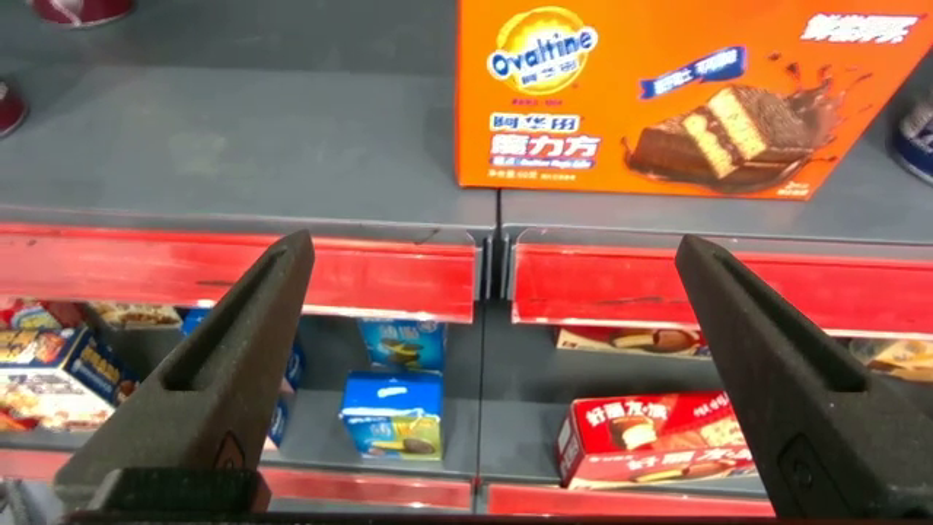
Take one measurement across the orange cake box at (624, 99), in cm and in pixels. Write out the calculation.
Real size ≈ 17.3 cm
Edge pixels: (458, 99), (887, 99)
Apparent size = 887 − 458 = 429 px
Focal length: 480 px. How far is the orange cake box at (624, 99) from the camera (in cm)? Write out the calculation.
Depth = focal length × real size / apparent size = 480 × 17.3 / 429 = 19.4 cm
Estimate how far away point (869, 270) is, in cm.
21.5
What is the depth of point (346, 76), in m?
0.309
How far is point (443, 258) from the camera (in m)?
0.222
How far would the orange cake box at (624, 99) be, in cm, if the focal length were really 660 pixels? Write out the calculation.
Depth = focal length × real size / apparent size = 660 × 17.3 / 429 = 26.6 cm
